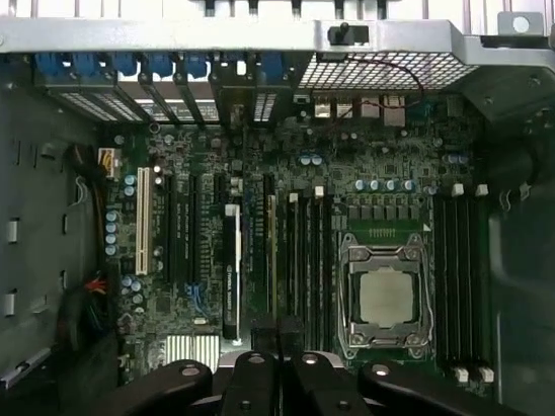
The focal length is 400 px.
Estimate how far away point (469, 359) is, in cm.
32.5
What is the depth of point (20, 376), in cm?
21.4
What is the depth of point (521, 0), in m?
0.37
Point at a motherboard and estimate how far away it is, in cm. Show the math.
Pixel: (333, 219)
Endpoints: (106, 255), (486, 243)
Apparent size = √((486 − 106)² + (255 − 243)²) = 380 px
Actual size ≈ 31.6 cm
Depth = focal length × actual size / apparent size = 400 × 31.6 / 380 = 33.3 cm
